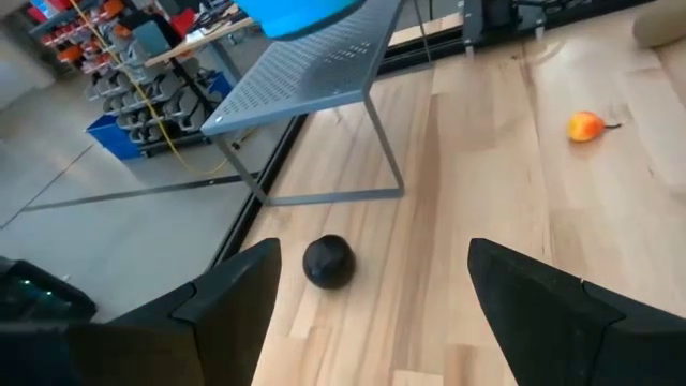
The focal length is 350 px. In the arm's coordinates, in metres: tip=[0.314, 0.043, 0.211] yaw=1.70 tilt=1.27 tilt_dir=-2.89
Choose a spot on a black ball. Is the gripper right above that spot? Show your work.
Black ball: pixel (327, 261)
Where the gripper would land: below the image
Gap right in the image ≈ -0.099 m
Gap up in the image ≈ 0.162 m
Image right, in the arm's axes = (cos(yaw), sin(yaw)) = (cos(1.70), sin(1.70)) = (-0.129, 0.992)
Image up, in the arm's axes = (-sin(yaw), cos(yaw)) = (-0.992, -0.129)
Move = gap right × image right + gap up × image up = -0.099 × (-0.129, 0.992) + 0.162 × (-0.992, -0.129) = (-0.148, -0.119) m
New position = tip + move = (0.314, 0.043) + (-0.148, -0.119) = (0.166, -0.076) m
Length of the move = √((-0.148)² + (-0.119)²) = 0.190 m
Lined up (within 0.02 m)? 0.190 ≥ 0.02, so no
